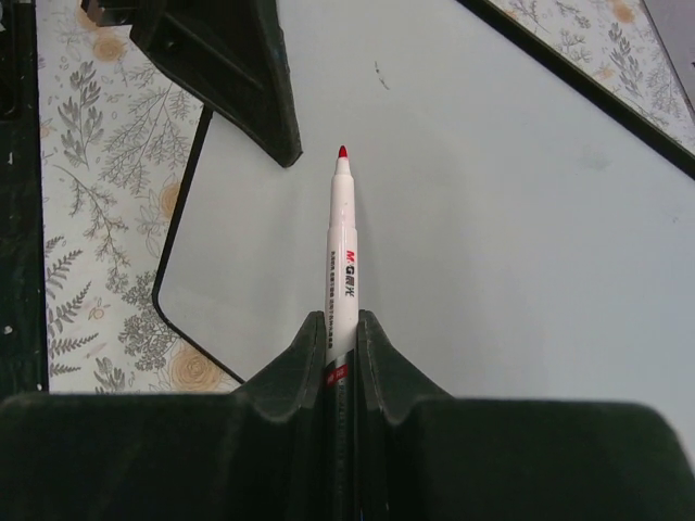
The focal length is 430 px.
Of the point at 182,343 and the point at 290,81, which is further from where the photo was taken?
the point at 182,343

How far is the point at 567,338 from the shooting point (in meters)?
0.183

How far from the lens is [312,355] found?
0.096 m

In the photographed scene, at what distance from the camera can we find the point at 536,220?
0.170 meters

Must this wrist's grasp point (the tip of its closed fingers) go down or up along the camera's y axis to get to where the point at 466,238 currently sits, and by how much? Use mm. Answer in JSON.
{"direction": "up", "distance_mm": 31}

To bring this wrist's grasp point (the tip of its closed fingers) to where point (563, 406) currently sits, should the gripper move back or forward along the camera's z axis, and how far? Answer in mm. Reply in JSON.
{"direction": "back", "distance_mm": 117}

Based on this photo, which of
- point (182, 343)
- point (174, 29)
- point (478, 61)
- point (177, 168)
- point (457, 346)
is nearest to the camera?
point (478, 61)

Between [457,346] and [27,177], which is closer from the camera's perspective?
[457,346]

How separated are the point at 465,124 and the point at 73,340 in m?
0.330

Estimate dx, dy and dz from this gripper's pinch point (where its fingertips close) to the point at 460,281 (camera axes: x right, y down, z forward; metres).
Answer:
(0.054, -0.011, 0.050)

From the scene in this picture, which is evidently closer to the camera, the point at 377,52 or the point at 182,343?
the point at 377,52

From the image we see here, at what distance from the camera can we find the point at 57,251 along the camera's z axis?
0.348m

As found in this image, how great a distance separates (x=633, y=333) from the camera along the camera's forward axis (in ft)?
0.558

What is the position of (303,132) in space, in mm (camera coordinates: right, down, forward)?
(-21, -62, 200)

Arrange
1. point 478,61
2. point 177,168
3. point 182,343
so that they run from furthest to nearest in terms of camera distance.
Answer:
point 177,168, point 182,343, point 478,61

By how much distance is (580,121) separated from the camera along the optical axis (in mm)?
148

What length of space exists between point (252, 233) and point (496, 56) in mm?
155

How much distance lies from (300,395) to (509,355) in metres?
0.158

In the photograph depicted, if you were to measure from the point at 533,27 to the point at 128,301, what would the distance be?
53.3 centimetres

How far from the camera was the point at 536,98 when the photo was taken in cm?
15.1

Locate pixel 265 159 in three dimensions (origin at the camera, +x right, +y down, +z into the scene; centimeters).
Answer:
(-4.2, -5.4, 21.6)

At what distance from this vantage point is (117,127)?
38.5 centimetres

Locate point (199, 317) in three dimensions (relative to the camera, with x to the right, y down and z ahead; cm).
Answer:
(-11.1, 3.9, 31.9)

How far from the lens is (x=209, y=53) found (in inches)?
7.27

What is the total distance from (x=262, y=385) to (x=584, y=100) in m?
0.142

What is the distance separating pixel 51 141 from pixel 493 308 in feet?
1.291

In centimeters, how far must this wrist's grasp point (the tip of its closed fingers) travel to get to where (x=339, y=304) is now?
2.6
